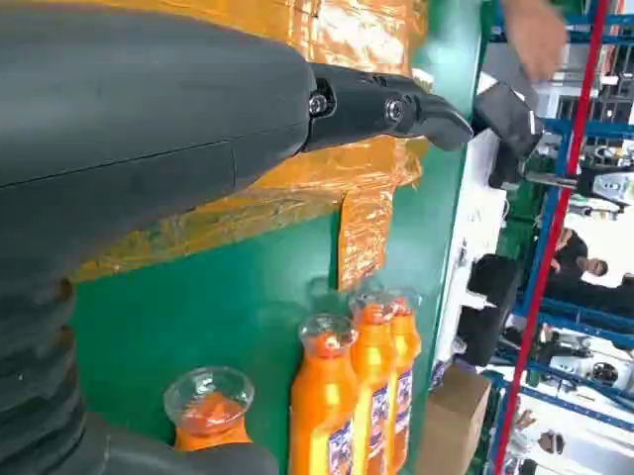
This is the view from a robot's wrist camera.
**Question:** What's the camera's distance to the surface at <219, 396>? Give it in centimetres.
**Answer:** I'd say 34.5 cm.

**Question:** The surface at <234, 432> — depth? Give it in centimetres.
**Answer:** Estimated at 33.8 cm.

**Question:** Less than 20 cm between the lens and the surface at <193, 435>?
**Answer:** no

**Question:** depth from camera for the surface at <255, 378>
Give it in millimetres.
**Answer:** I'd say 421 mm.

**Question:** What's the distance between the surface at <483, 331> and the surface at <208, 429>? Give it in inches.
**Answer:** Around 33.5 in, point to point.

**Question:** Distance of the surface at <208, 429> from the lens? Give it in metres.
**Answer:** 0.327 m or so.

